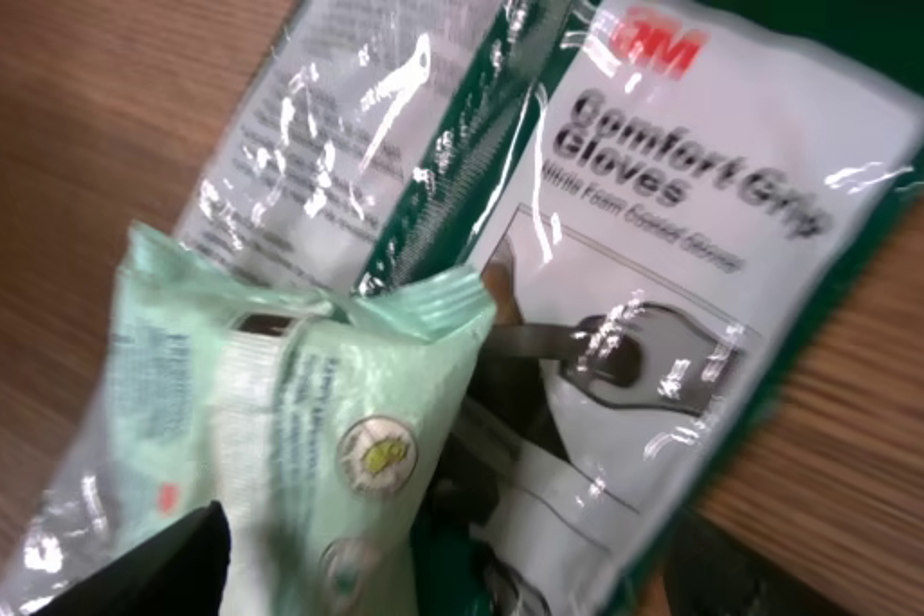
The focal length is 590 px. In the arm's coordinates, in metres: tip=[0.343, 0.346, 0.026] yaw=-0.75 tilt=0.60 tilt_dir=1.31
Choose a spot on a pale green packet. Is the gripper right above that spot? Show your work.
Pale green packet: pixel (285, 389)
Spot straight below the gripper: (480, 507)
Error right in the picture ~ -0.026 m
Error up in the picture ~ 0.024 m
Picture right, in the arm's axes = (cos(yaw), sin(yaw)) = (cos(-0.75), sin(-0.75)) = (0.732, -0.682)
Picture up, in the arm's axes = (-sin(yaw), cos(yaw)) = (0.682, 0.732)
Move = error right * picture right + error up * picture up = -0.026 * (0.732, -0.682) + 0.024 * (0.682, 0.732) = (-0.003, 0.035) m
Goal = tip + move = (0.343, 0.346) + (-0.003, 0.035) = (0.340, 0.381) m
Distance to move = sqrt((-0.003)**2 + 0.035**2) = 0.035 m
Lined up (within 0.02 m)? 0.035 >= 0.02, so no
